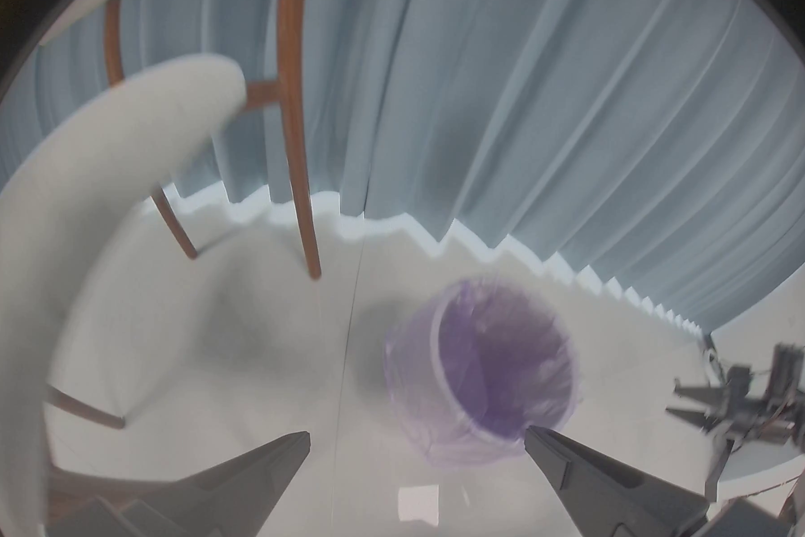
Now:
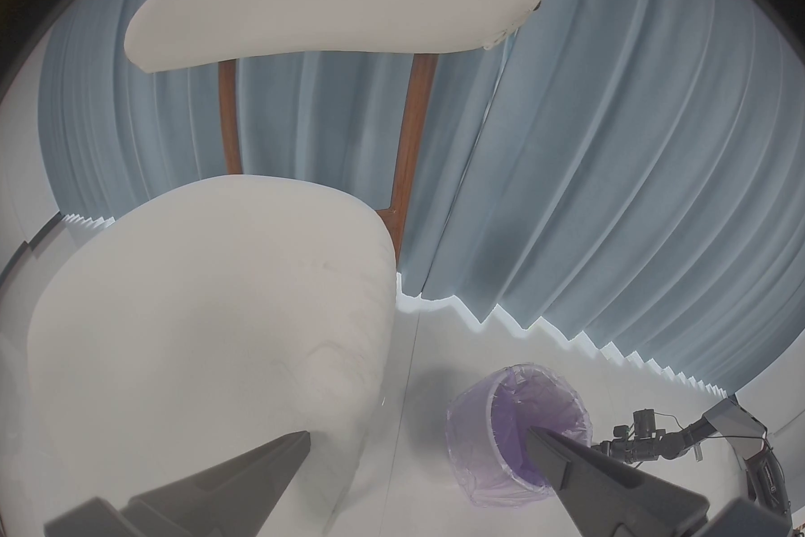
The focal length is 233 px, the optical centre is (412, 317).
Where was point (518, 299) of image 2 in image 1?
[480, 214]
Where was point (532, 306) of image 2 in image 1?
[498, 222]
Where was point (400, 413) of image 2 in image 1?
[343, 354]
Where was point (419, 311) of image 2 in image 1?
[364, 237]
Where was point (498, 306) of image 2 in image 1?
[457, 221]
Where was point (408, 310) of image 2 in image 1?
[351, 237]
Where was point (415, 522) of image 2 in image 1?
[373, 482]
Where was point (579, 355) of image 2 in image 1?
[554, 282]
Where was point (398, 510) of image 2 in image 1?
[350, 470]
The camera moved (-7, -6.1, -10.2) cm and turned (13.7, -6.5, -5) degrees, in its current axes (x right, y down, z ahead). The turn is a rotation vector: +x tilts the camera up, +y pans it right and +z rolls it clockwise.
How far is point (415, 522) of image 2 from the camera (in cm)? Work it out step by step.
Same point in image 1: (373, 482)
Lens distortion: too large to triangulate
Depth: about 39.1 cm
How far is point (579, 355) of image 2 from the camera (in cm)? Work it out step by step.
Same point in image 1: (554, 282)
Lens distortion: too large to triangulate
Depth: about 80.9 cm
